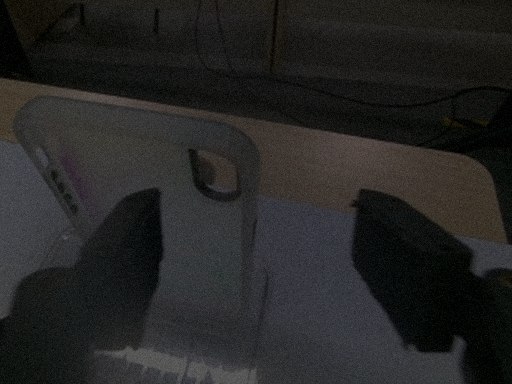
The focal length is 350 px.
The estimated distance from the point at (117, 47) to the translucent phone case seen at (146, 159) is 180.6 cm.
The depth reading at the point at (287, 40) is 166.2 cm.
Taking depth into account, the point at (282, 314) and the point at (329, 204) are 10.9 cm apart.
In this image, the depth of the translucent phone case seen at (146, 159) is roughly 9.2 cm.
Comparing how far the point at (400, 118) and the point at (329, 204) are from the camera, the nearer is the point at (329, 204).
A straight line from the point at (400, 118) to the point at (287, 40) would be 66.1 cm long.
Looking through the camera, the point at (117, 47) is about 163.0 cm away.
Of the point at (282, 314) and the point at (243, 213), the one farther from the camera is the point at (282, 314).
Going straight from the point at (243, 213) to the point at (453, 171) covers 27.1 cm.
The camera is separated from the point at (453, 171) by 31.1 cm.
